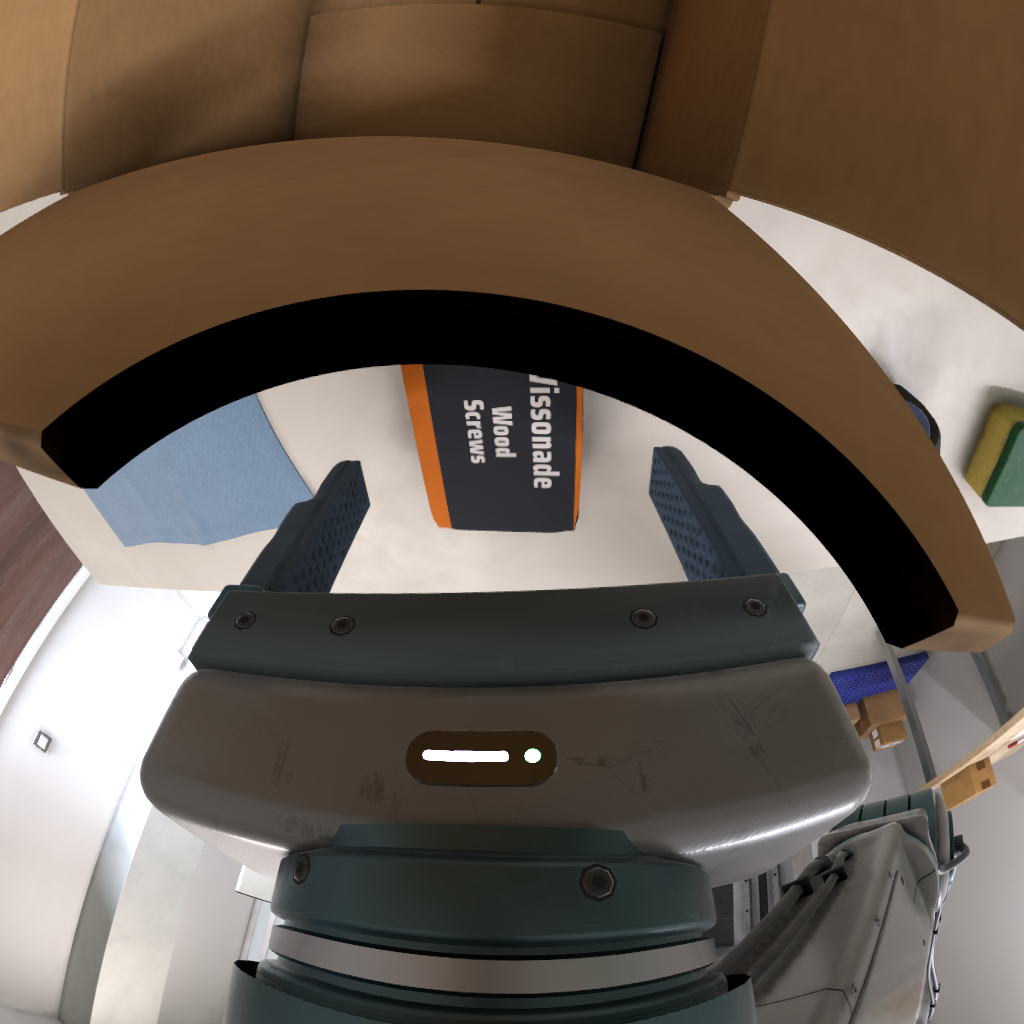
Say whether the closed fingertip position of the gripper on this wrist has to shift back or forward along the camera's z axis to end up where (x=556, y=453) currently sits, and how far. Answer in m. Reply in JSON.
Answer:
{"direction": "forward", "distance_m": 0.021}

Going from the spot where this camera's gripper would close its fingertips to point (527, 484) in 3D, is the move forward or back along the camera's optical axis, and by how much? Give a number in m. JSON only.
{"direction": "forward", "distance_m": 0.033}

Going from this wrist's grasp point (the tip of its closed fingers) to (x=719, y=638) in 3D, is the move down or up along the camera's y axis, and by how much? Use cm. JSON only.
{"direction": "down", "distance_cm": 3.3}

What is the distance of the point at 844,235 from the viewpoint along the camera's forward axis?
144 millimetres

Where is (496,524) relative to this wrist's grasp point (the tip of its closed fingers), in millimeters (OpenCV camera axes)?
(-5, 19, 50)

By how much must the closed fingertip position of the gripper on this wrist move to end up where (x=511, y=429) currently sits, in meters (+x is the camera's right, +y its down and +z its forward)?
(0.002, -0.020, 0.016)

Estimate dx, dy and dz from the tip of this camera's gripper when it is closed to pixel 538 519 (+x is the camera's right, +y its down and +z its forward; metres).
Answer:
(0.014, 0.017, 0.045)

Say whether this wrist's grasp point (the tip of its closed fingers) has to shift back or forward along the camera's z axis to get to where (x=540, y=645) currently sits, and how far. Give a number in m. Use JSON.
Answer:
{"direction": "back", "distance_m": 0.096}

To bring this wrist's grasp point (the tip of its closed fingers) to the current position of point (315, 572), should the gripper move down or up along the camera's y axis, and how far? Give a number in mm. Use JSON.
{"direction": "down", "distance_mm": 30}

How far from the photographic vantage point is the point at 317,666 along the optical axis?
6.4 centimetres

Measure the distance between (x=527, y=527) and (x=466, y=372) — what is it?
0.081 meters

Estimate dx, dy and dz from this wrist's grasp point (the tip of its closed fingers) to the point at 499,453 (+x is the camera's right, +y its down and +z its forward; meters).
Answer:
(-0.003, -0.011, 0.024)

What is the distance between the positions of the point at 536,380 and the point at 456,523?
83 mm

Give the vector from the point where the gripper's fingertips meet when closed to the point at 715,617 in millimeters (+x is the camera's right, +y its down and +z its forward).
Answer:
(36, 31, -94)

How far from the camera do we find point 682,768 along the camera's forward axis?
1.85 inches

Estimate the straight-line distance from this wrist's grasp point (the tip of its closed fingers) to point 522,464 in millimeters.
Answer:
28

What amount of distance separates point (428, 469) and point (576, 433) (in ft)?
0.218

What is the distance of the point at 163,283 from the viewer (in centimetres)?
1.7

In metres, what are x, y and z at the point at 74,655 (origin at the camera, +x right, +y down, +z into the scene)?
(-2.066, 0.678, 1.353)

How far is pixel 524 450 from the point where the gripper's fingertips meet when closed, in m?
0.026
